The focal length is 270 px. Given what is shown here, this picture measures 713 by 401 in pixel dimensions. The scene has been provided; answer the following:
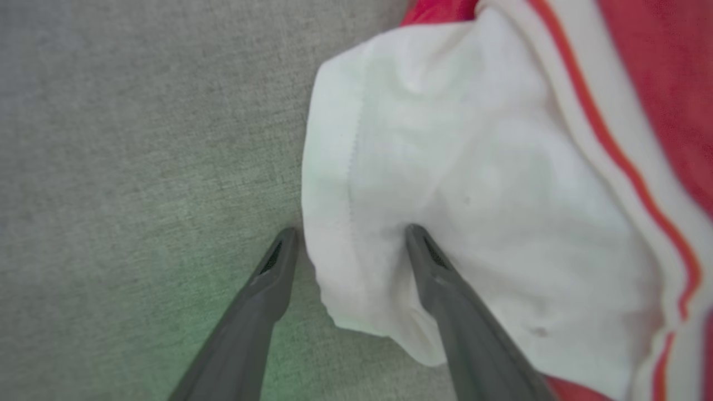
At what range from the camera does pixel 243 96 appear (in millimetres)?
95

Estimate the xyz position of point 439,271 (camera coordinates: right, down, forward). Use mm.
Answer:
(23, 22, 78)

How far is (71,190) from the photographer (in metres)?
0.091

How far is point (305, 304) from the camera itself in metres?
0.096

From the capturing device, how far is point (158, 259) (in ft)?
0.301

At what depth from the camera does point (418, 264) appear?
0.277ft

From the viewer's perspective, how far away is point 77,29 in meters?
0.094

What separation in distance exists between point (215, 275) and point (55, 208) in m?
0.061

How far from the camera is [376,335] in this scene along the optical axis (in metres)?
0.099

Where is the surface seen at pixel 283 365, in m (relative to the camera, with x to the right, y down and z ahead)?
(-0.026, 0.061, 0.096)

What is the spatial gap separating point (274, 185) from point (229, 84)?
39 millimetres

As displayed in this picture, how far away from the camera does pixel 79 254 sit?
0.295ft

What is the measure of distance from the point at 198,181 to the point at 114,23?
6.8 centimetres

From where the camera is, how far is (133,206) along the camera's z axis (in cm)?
9.2

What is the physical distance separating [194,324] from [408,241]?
7.9 centimetres

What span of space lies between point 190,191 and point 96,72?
0.184 feet

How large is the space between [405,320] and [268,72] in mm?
99

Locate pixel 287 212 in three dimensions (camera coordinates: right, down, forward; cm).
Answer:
(-2.4, 0.7, 9.5)
